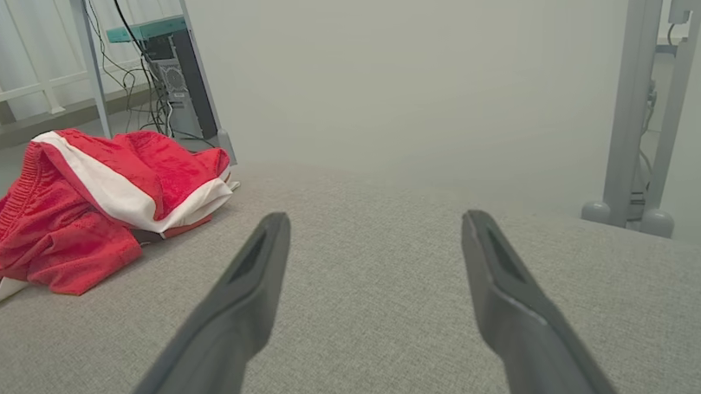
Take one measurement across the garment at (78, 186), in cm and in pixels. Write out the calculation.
Actual span ≈ 13.6 cm
Edge pixels: (47, 132), (124, 266)
Span in the image = √((124 - 47)² + (266 - 132)²) = 155 px
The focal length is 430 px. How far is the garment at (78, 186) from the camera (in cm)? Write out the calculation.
Depth = focal length · actual span / span in the image = 430 · 13.6 / 155 = 37.7 cm
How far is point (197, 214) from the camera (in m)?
0.43
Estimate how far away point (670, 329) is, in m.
0.25
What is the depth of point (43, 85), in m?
1.91
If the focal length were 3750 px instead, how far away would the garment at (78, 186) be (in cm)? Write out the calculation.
Depth = focal length · actual span / span in the image = 3750 · 13.6 / 155 = 329.0 cm
